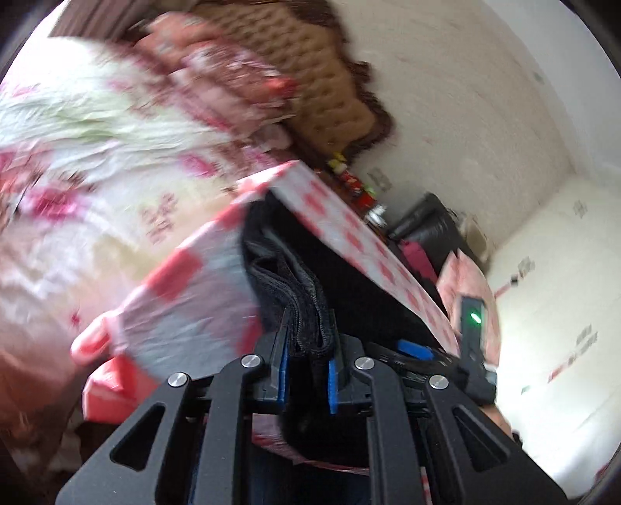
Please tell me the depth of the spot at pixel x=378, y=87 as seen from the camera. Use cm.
133.6

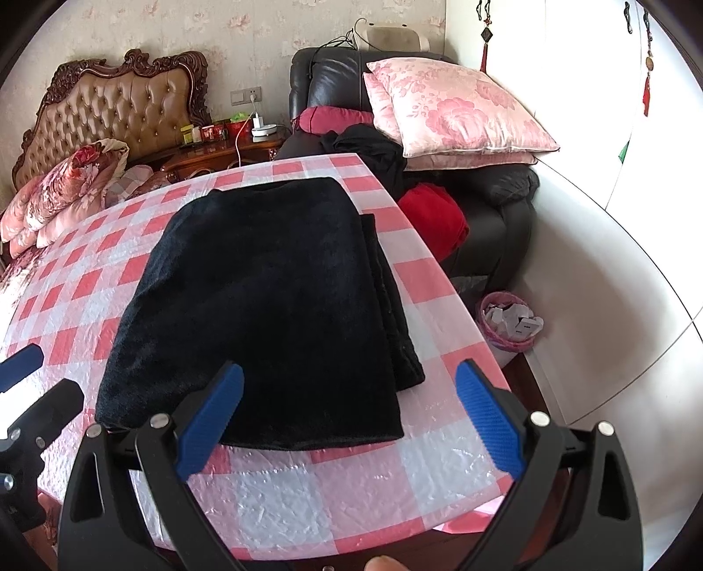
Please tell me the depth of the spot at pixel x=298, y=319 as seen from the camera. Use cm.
17.4

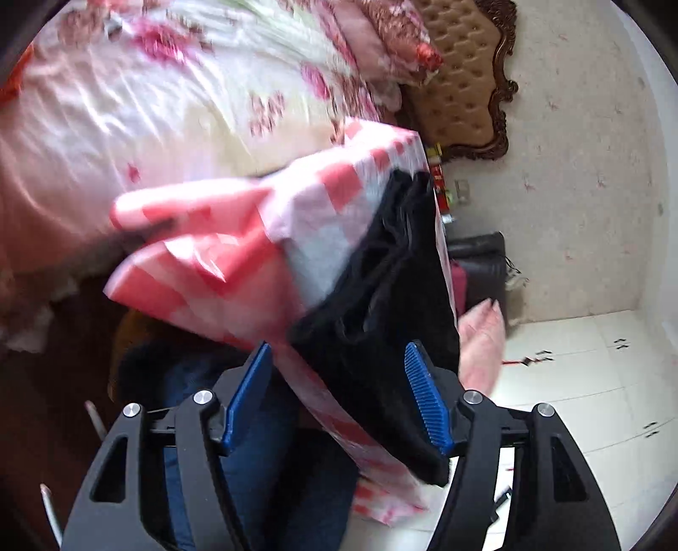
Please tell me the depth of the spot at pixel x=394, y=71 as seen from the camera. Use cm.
95.5

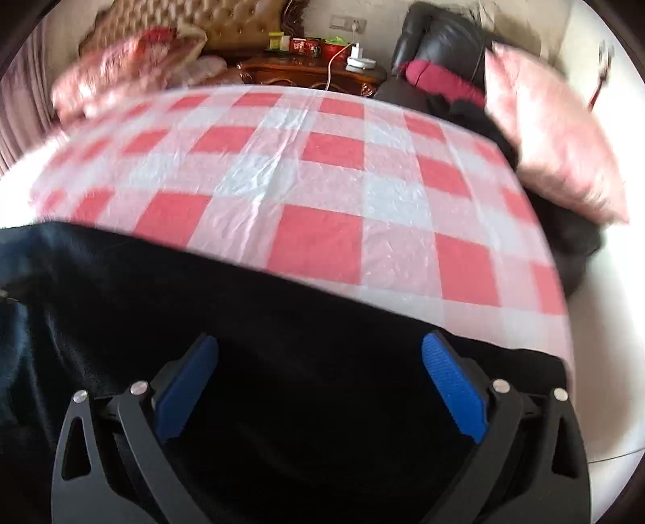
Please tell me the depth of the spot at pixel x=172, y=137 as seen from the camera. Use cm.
22.2

